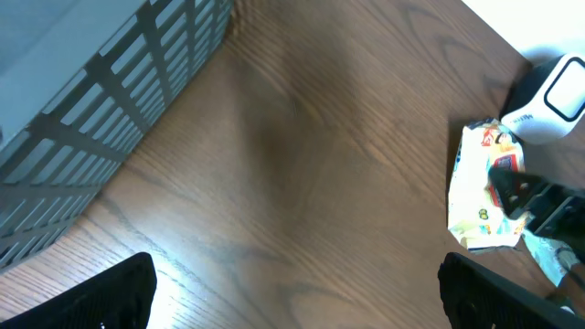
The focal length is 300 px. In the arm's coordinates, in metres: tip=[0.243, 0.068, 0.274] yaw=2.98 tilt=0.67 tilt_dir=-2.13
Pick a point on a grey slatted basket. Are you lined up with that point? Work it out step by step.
Grey slatted basket: pixel (64, 155)
Where the gripper would land, going straight down: (226, 225)
Error right in the picture ≈ -0.113 m
Error up in the picture ≈ 0.052 m
Picture right, in the arm's axes = (cos(yaw), sin(yaw)) = (cos(2.98), sin(2.98)) = (-0.987, 0.161)
Picture up, in the arm's axes = (-sin(yaw), cos(yaw)) = (-0.161, -0.987)
Move = error right * picture right + error up * picture up = -0.113 * (-0.987, 0.161) + 0.052 * (-0.161, -0.987) = (0.103, -0.070) m
Goal = tip + move = (0.243, 0.068) + (0.103, -0.070) = (0.346, -0.002) m
Length of the move = sqrt(0.103^2 + (-0.070)^2) = 0.125 m
Lined up (within 0.02 m)? 0.125 >= 0.02, so no
